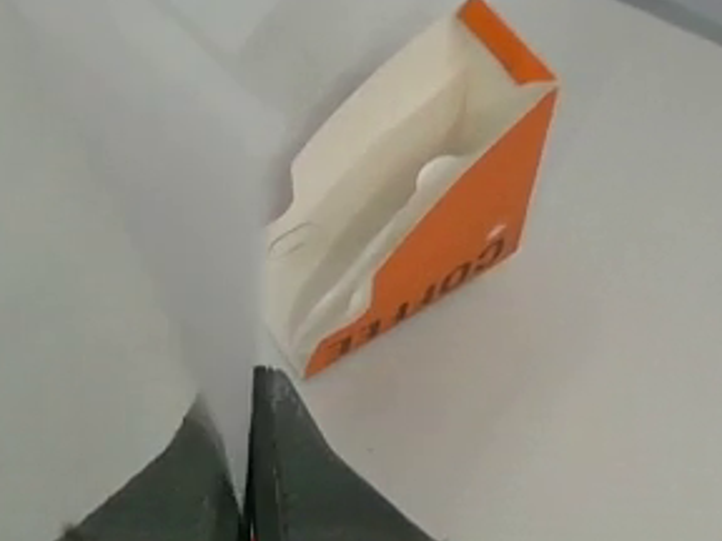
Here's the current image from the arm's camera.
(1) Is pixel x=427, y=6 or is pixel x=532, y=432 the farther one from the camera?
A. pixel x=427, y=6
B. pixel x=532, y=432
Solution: A
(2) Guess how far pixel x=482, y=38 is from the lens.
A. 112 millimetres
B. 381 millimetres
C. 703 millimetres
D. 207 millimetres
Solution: B
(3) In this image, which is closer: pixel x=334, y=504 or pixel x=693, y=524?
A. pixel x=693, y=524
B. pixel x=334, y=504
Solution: B
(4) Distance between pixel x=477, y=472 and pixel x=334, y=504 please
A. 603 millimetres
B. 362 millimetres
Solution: B
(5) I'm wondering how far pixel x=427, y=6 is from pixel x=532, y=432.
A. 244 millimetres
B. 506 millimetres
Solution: A
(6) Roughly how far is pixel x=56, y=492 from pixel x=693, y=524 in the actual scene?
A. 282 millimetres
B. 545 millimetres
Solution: A
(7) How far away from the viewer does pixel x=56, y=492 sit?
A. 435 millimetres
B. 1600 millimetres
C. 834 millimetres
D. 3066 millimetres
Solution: A
